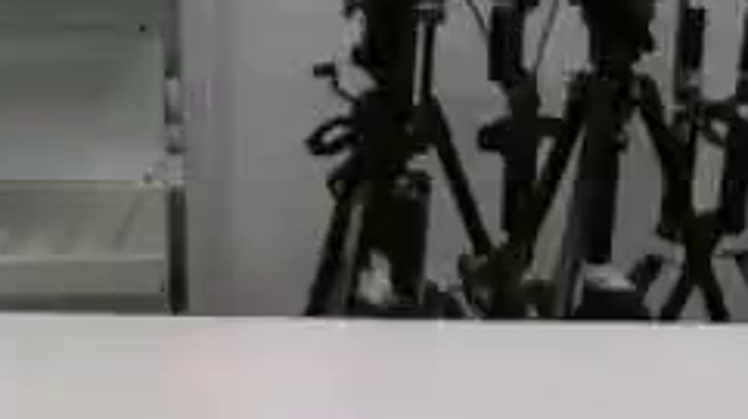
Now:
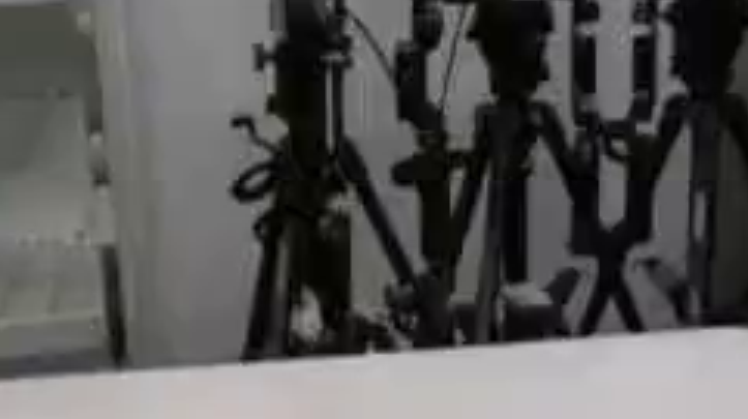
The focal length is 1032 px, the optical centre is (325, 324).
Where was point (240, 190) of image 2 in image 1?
[316, 144]
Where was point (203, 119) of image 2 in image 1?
[281, 72]
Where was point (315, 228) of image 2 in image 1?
[392, 187]
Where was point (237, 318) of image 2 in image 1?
[302, 274]
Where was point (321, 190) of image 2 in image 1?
[401, 149]
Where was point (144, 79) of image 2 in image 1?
[228, 21]
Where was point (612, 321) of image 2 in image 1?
[697, 311]
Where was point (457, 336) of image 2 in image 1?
[531, 312]
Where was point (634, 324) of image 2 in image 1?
[721, 316]
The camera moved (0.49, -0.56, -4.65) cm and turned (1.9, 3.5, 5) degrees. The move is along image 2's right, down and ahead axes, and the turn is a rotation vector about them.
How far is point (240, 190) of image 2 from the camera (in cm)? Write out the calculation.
Same point in image 1: (316, 144)
Lens distortion: small
Corrected for the turn = (316, 144) rotated by (-1.9, -3.5, -5) degrees = (239, 183)
Parallax in y = 183 - 190 = -7 px, too small to triangulate
Depth by eye ~ 141.5 cm
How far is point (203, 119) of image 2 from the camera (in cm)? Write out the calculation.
Same point in image 1: (281, 72)
Lens distortion: small
Corrected for the turn = (281, 72) rotated by (-1.9, -3.5, -5) degrees = (198, 114)
Parallax in x = 198 - 203 = -5 px, too small to triangulate
Depth by eye ~ 160.2 cm
